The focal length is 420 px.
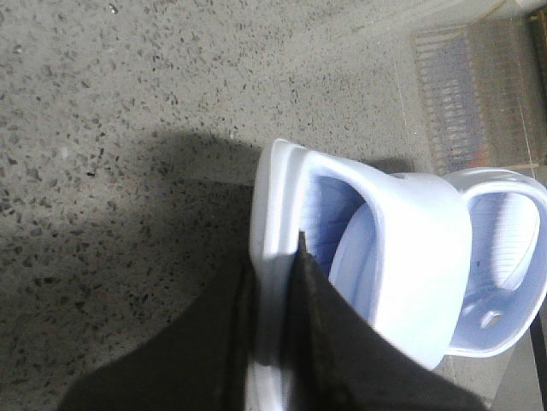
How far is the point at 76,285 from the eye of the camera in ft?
0.429

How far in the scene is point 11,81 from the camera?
125mm

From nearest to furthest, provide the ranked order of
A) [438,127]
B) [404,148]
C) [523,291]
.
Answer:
1. [523,291]
2. [404,148]
3. [438,127]

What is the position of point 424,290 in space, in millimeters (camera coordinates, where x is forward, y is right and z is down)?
(165, 59, 41)

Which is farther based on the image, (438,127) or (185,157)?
(438,127)

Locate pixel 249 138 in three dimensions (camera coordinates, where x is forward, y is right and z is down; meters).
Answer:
(0.205, -0.012, -0.024)

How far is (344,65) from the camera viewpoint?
295 millimetres

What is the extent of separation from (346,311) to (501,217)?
9.03 inches

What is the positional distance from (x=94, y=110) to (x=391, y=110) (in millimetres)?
265

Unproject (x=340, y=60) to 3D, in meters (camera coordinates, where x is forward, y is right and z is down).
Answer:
(0.293, 0.046, -0.088)

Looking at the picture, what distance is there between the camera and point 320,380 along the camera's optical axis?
0.206ft

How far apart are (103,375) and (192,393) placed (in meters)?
0.014

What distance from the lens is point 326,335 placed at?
0.243 feet

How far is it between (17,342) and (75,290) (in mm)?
20

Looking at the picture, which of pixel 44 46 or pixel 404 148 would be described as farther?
pixel 404 148

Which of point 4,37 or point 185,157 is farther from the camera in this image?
point 185,157

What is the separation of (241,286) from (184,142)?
9.2 centimetres

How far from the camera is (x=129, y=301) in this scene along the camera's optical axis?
14.3cm

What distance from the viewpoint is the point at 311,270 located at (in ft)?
0.336

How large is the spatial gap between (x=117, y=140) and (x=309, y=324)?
101mm

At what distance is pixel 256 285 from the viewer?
0.112 meters

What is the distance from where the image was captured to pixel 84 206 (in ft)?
0.447

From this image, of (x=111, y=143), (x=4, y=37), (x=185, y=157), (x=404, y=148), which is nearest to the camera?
(x=4, y=37)
